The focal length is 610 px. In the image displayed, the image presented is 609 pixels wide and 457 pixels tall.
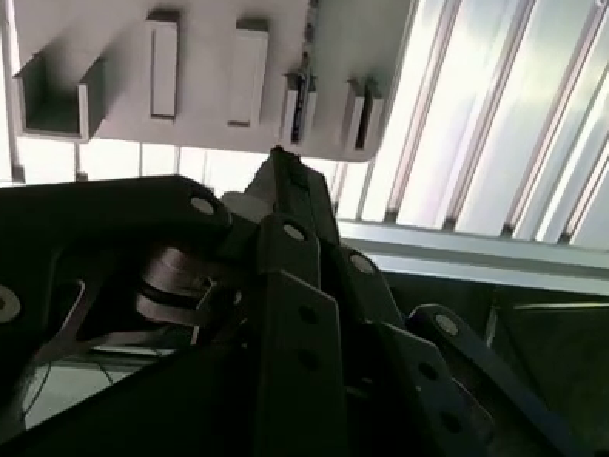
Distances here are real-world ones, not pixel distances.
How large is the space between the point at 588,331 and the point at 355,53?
3.958 feet

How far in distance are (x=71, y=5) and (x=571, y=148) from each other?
301 millimetres

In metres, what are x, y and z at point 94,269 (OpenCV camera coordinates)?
(-0.034, 0.007, 0.096)

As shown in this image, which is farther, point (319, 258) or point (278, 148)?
point (278, 148)

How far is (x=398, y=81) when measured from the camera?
35.3cm

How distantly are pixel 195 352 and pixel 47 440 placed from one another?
2.6 centimetres

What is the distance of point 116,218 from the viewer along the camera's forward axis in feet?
0.318

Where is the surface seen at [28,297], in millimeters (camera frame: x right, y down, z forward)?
(-35, 9, 74)

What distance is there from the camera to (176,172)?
0.376 m

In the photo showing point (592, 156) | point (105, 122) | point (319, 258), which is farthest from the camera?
point (592, 156)

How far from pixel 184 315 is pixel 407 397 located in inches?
1.70

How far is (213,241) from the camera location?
0.110m

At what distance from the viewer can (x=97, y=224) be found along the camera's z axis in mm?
93

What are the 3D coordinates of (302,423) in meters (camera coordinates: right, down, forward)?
(0.000, 0.024, 0.074)

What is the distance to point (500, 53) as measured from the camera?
13.78 inches

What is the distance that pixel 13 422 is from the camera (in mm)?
72

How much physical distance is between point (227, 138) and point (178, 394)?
291 millimetres

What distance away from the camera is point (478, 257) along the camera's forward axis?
0.427 m

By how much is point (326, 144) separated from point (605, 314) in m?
1.171

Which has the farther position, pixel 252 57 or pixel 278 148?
pixel 252 57

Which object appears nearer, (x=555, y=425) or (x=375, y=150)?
(x=555, y=425)

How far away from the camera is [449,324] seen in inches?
4.86

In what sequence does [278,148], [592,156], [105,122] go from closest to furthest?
[278,148] < [105,122] < [592,156]
